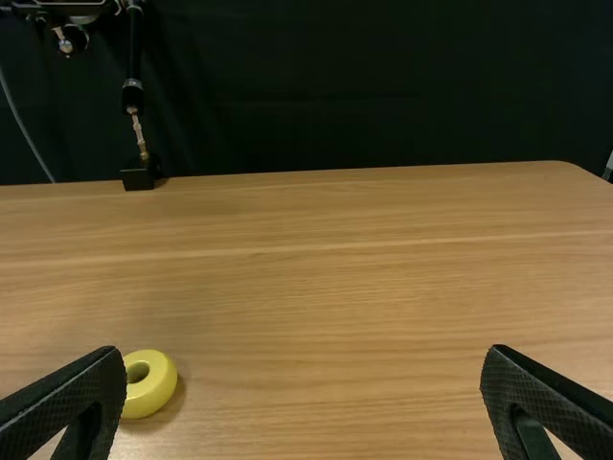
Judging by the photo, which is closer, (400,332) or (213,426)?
(213,426)

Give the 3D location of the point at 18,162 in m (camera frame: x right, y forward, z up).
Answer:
(-0.544, 0.709, 0.134)

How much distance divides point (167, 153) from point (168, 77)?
14.2cm

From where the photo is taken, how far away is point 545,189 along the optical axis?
529mm

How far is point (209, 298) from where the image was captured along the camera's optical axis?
13.90 inches

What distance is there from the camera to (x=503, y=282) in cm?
35.7

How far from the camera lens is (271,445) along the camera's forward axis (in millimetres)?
231

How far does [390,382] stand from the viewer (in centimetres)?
26.7

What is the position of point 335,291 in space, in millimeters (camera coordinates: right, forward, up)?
(33, 355, -57)

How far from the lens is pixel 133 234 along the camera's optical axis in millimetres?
462

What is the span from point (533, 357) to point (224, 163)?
0.602 meters

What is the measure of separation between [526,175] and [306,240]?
0.378 metres

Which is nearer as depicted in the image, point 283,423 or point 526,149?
point 283,423

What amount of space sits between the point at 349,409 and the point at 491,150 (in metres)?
0.649

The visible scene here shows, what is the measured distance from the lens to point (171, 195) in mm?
553

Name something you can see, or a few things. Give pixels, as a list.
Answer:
- yellow ring [148,384]

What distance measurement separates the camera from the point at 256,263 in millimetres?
401

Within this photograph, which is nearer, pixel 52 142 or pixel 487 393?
pixel 487 393
